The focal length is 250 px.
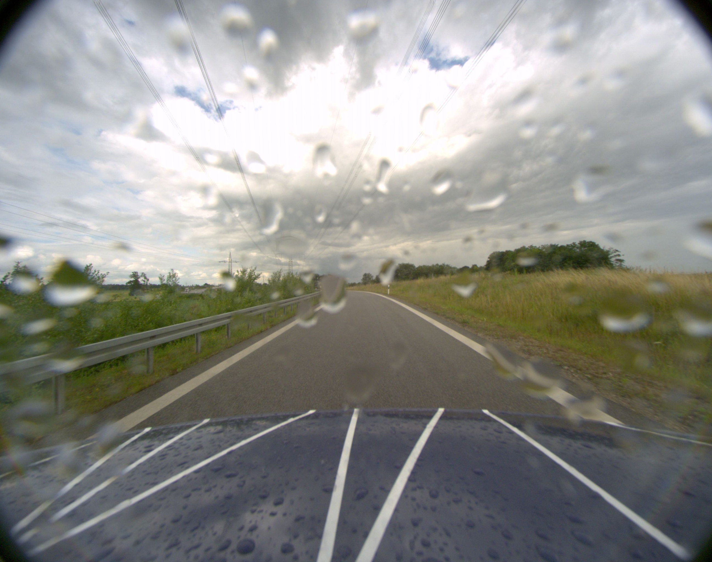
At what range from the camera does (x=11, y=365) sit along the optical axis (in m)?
4.33

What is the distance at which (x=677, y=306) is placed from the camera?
22.0ft

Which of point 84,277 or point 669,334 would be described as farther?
point 84,277

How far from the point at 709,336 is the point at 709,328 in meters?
0.25

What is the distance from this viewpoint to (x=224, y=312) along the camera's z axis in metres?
11.5

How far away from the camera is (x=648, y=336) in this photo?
6738 mm

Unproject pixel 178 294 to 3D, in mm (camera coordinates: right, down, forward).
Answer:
(-8073, 472, 11308)

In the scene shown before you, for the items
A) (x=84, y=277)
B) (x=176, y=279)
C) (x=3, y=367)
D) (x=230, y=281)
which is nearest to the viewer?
(x=3, y=367)

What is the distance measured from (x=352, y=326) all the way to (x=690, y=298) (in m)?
10.2

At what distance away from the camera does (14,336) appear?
5178 mm

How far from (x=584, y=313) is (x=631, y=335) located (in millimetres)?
1571

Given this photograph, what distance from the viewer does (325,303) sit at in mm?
20388

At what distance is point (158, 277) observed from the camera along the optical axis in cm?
1097

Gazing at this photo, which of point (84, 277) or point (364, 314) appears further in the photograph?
point (364, 314)

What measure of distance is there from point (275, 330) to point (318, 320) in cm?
238

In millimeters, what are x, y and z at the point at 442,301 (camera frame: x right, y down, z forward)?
(6380, 1377, 18786)

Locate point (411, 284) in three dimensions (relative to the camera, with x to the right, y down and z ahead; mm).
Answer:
(7902, 121, 36540)

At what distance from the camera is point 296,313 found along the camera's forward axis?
1323cm

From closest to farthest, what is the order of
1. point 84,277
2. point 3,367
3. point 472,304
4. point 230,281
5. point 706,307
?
point 3,367, point 706,307, point 84,277, point 472,304, point 230,281

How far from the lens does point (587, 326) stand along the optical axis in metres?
7.87

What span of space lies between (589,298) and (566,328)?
1182 mm

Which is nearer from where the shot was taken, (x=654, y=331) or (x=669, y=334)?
(x=669, y=334)

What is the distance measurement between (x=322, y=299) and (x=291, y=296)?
291 cm
